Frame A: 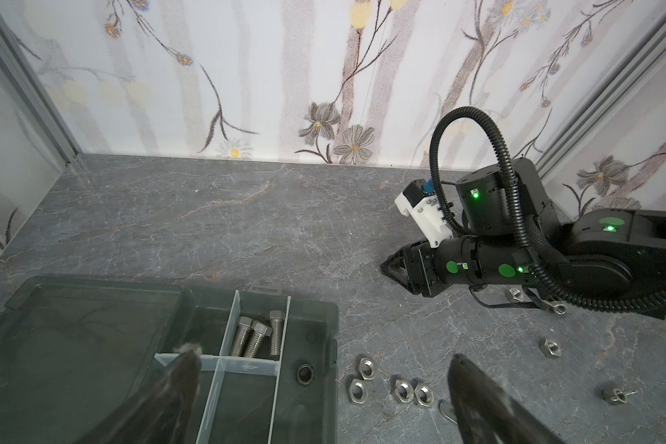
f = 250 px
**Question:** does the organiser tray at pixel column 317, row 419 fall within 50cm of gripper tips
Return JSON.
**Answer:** {"estimate": true}

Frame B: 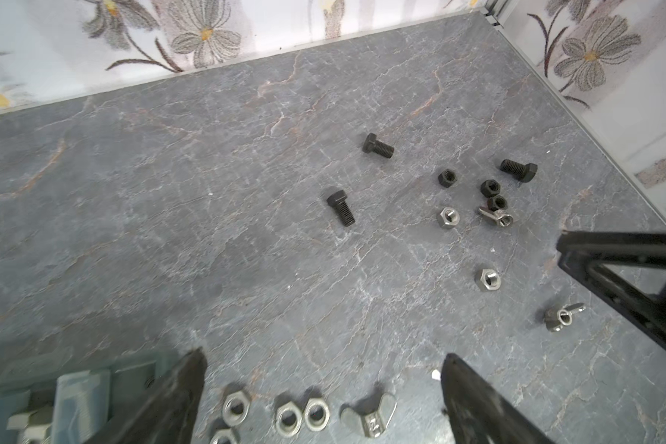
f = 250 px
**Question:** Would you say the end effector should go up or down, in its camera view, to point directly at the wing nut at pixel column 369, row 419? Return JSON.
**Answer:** {"estimate": "down"}

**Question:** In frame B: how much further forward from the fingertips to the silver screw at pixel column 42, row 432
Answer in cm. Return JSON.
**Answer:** {"estimate_cm": 4.5}

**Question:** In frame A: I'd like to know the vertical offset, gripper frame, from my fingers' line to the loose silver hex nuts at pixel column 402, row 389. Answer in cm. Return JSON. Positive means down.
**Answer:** {"down_cm": 23.8}

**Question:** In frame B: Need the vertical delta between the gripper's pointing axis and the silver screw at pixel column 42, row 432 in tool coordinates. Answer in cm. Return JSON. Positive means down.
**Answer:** {"down_cm": 13.3}

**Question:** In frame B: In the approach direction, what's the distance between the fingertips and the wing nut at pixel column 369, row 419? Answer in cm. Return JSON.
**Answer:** {"estimate_cm": 7.0}

